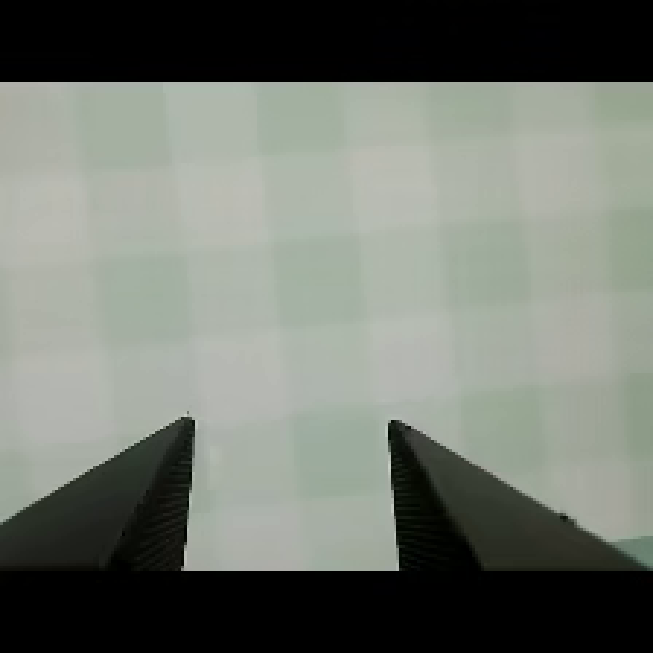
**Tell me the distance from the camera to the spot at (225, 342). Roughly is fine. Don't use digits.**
Three hundred fourteen millimetres

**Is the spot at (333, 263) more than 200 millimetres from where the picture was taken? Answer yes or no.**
Yes

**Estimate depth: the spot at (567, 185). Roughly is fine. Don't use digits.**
Three hundred twenty-five millimetres

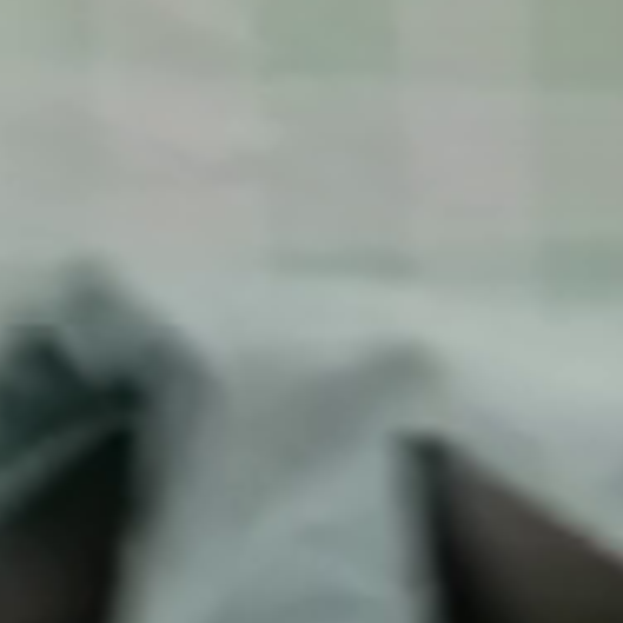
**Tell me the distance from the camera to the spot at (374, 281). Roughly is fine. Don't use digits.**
Three hundred fifty-nine millimetres

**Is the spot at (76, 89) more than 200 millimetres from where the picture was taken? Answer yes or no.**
Yes

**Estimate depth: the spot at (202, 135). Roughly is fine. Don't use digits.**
Three hundred thirty-eight millimetres

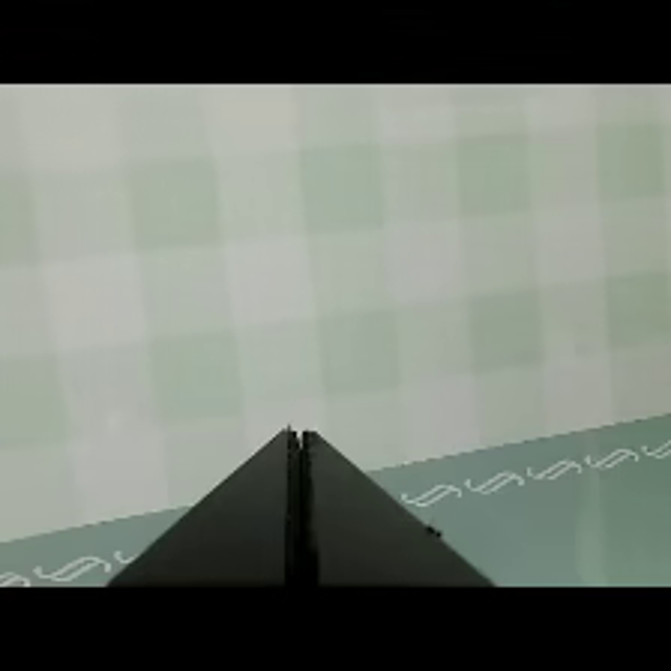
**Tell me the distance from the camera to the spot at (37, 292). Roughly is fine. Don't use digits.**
Three hundred seven millimetres

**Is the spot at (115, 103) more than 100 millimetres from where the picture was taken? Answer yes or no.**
Yes

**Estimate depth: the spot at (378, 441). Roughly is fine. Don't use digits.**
Three hundred fifty-one millimetres

